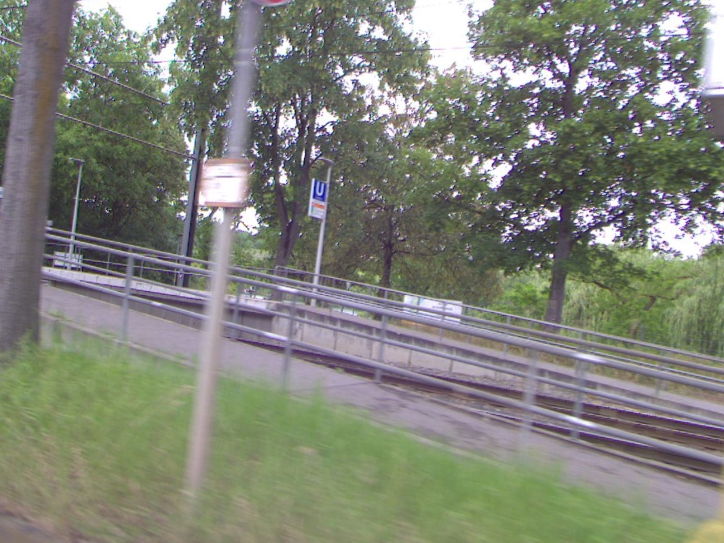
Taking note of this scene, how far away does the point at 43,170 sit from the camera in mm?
5107

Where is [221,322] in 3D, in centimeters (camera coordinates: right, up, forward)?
(-59, -21, 275)

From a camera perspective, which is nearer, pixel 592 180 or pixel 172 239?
pixel 592 180

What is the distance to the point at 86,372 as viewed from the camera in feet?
14.9

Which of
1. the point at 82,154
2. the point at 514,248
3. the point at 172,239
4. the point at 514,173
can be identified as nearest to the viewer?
the point at 514,173

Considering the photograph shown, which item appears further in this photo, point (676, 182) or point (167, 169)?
point (167, 169)

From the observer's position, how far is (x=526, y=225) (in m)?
19.6

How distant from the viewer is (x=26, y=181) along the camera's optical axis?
5.03 meters

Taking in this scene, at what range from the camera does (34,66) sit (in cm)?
503

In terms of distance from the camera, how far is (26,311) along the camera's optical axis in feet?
16.7

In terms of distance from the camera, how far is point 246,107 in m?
2.83

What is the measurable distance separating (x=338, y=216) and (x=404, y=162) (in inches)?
252

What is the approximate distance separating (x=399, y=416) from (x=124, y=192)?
30.0m

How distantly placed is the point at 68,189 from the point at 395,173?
15.4 meters

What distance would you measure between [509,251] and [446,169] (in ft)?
13.4

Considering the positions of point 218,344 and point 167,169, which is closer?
point 218,344

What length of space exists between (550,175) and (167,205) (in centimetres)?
2867

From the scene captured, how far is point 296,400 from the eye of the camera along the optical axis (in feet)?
18.8

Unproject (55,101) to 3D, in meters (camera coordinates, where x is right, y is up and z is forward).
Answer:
(-2.40, 1.28, 5.16)

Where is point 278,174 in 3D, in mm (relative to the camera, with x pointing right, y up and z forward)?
(-2886, 3187, 22856)

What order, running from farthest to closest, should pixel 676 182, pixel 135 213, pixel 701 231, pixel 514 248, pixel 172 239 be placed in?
pixel 172 239
pixel 135 213
pixel 701 231
pixel 514 248
pixel 676 182

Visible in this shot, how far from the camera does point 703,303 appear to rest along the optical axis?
55261mm

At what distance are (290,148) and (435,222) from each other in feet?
20.5
